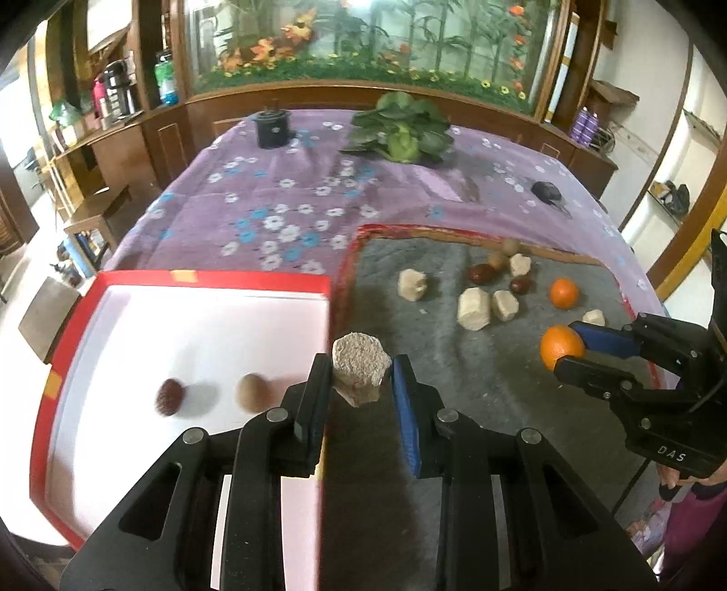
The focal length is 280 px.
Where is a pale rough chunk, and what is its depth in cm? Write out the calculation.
Pixel: (360, 359)
Opposite edges: (360, 333), (364, 404)
Span in the image = sqrt((364 - 360)^2 + (404 - 333)^2) = 71 px
Real span ≈ 3.2 cm
Depth = focal length * real span / span in the image = 280 * 3.2 / 71 = 12.6 cm
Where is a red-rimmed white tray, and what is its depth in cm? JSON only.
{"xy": [191, 318], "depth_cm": 21.0}
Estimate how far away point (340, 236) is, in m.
0.293
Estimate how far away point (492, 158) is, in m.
0.491
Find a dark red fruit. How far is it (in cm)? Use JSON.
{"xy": [169, 396], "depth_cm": 14.9}
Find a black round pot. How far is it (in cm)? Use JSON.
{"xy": [271, 127], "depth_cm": 40.4}
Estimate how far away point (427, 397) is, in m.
0.090
